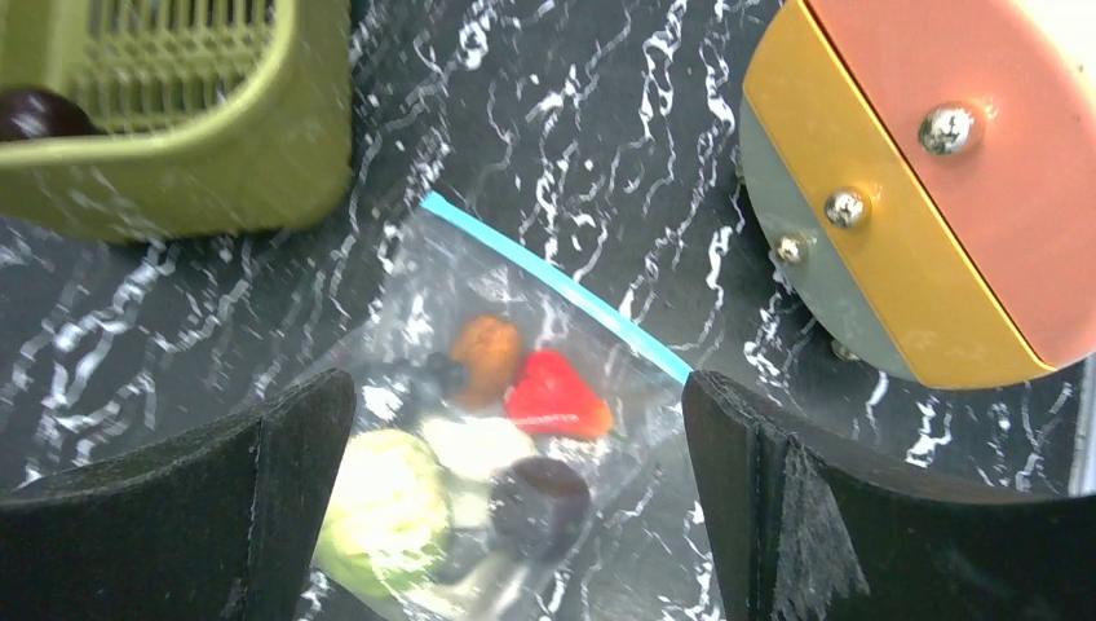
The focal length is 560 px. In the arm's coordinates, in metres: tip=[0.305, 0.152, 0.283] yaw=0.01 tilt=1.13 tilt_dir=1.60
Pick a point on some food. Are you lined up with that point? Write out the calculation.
Food: at (553, 406)
Going straight down, the gripper lands at: (543, 430)
Offset right in the picture ≈ 0.008 m
Offset up in the picture ≈ 0.017 m
Picture right, in the arm's axes = (cos(yaw), sin(yaw)) = (cos(0.01), sin(0.01)) = (1.000, 0.010)
Picture up, in the arm's axes = (-sin(yaw), cos(yaw)) = (-0.010, 1.000)
Move = offset right × picture right + offset up × picture up = 0.008 × (1.000, 0.010) + 0.017 × (-0.010, 1.000) = (0.008, 0.017) m
Goal = tip + move = (0.305, 0.152) + (0.008, 0.017) = (0.313, 0.169) m
Length of the move = √(0.008² + 0.017²) = 0.019 m
Lined up (within 0.02 m)? 0.019 < 0.02, so yes
